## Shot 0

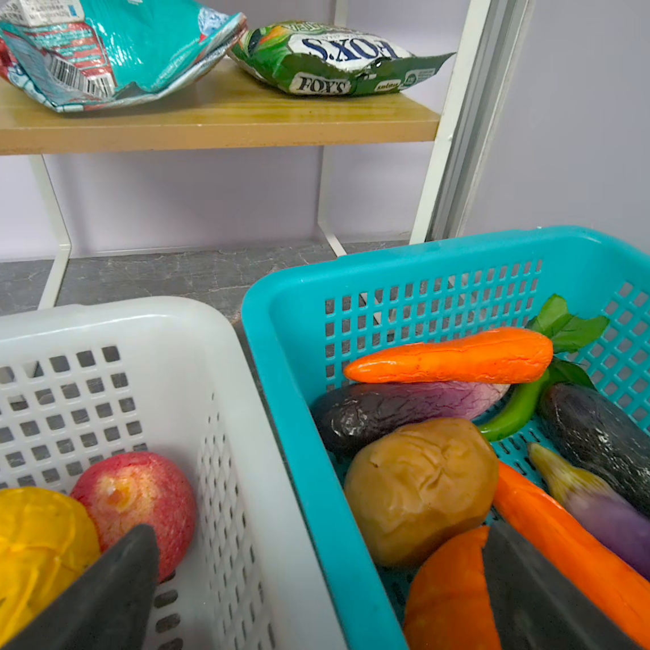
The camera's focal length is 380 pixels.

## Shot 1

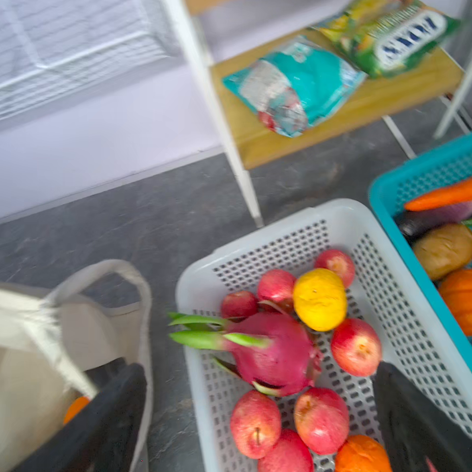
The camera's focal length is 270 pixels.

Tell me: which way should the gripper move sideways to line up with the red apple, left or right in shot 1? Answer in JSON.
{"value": "right"}
